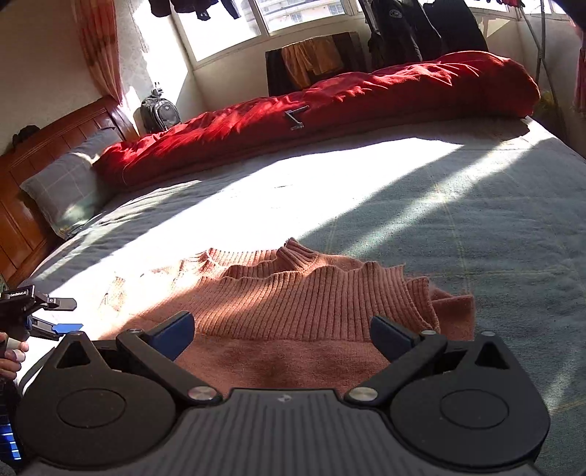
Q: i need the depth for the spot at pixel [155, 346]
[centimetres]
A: 8.8cm
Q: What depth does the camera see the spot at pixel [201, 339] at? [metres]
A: 0.255m
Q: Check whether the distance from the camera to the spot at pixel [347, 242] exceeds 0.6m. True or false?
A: false
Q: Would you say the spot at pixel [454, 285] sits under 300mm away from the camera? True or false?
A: true
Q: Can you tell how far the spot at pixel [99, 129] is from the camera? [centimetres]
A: 119.3cm
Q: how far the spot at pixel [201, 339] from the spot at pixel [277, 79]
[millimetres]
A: 1810mm
